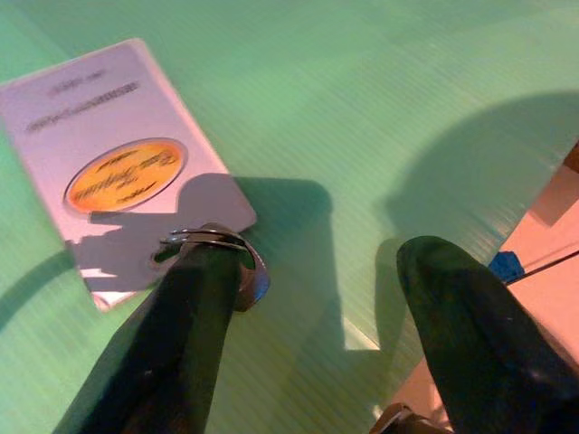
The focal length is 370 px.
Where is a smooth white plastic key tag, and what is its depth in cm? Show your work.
Position in the image: (108, 136)
Opposite edges: (43, 203), (196, 123)
Size in pixels = sqrt((196 - 43)**2 + (203 - 123)**2) = 173 px
Physical size ~ 5.5 cm
Distance = focal length * physical size / size in pixels = 370 * 5.5 / 173 = 11.8 cm
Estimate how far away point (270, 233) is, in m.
0.12
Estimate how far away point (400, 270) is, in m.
0.11
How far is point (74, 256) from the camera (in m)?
0.11
